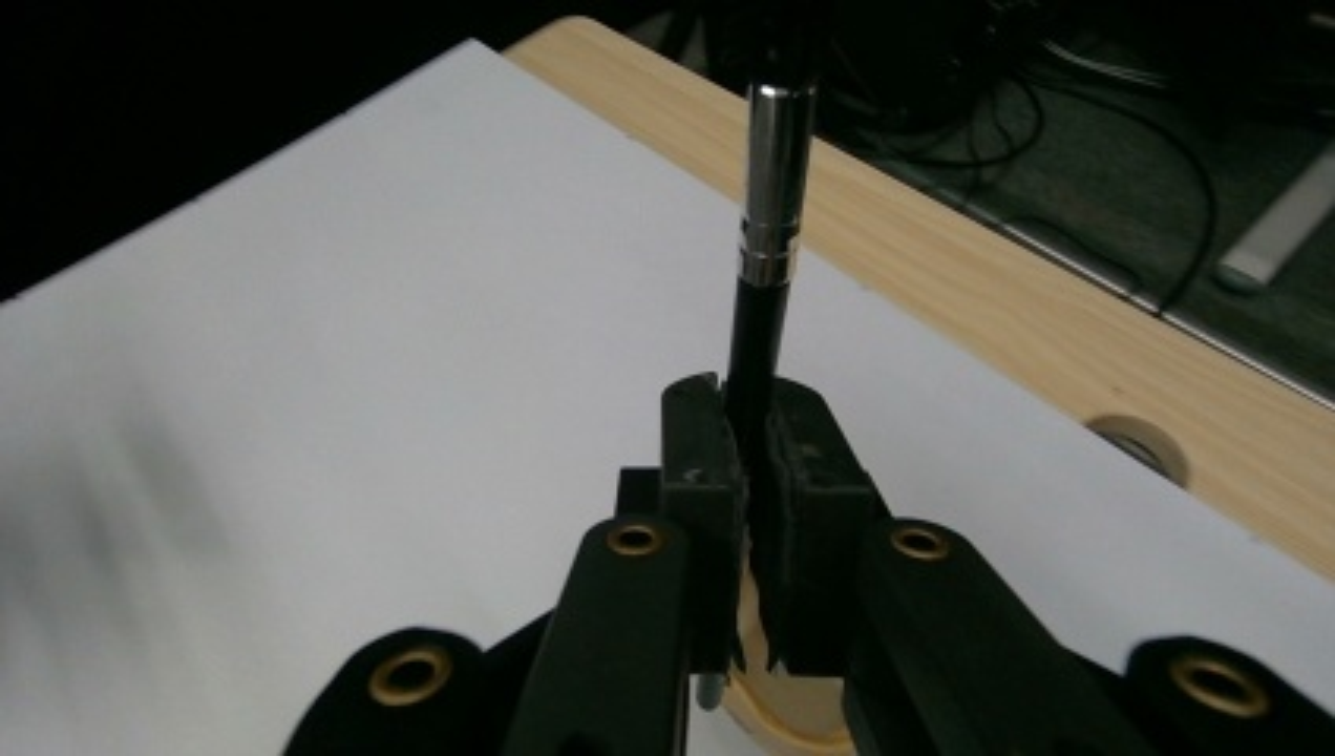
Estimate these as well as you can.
<question>What is the maximum extent of the polished metal ferrule at pixel (782,105)? A rough figure will do.</question>
<answer>~0.02 metres.</answer>
